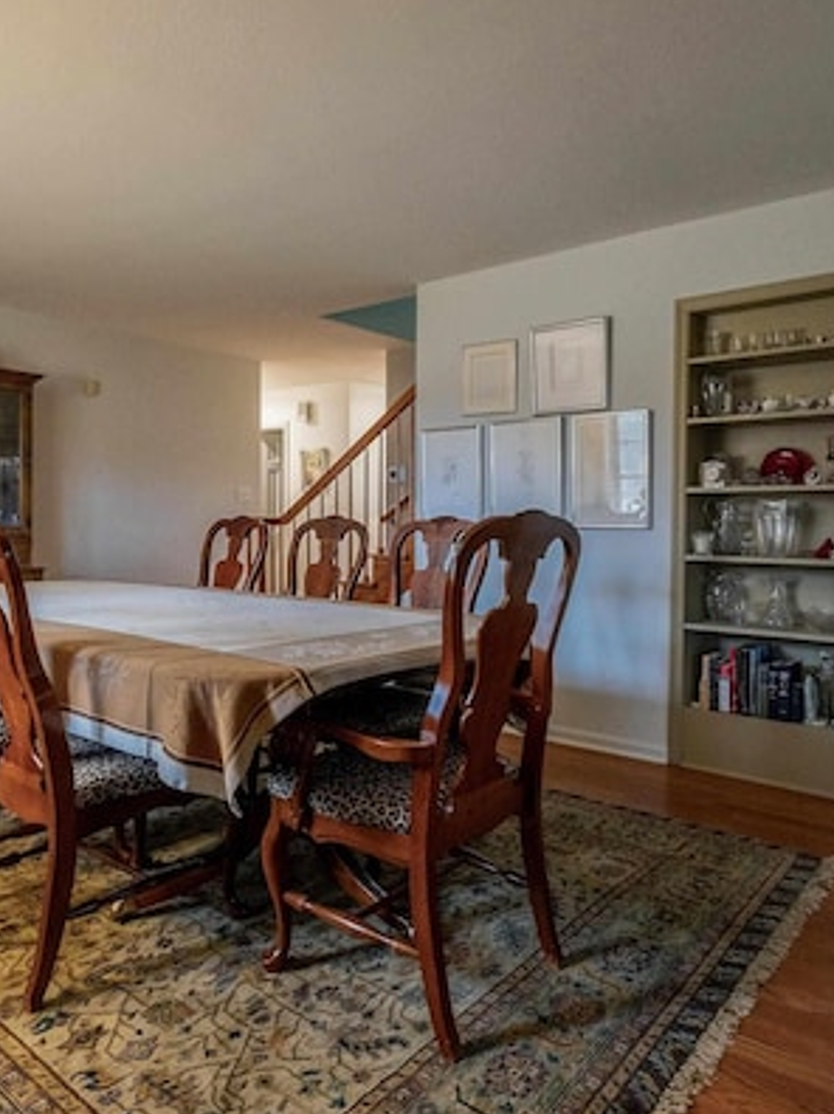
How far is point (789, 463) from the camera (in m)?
3.202
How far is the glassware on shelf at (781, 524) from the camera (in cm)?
325.4
